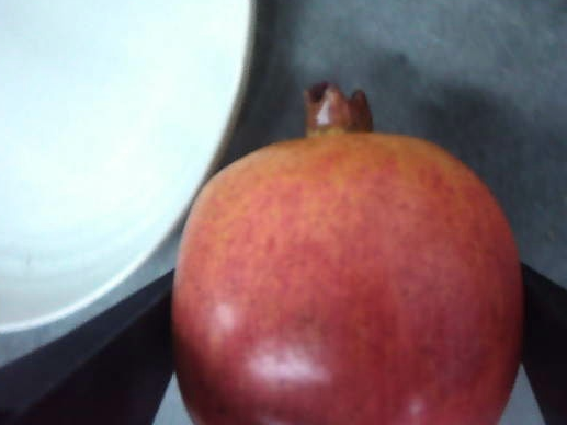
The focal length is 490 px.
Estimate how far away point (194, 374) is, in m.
0.084
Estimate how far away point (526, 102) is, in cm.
14.0
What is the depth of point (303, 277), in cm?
7.8
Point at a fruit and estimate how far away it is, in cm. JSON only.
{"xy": [347, 287], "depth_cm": 7.7}
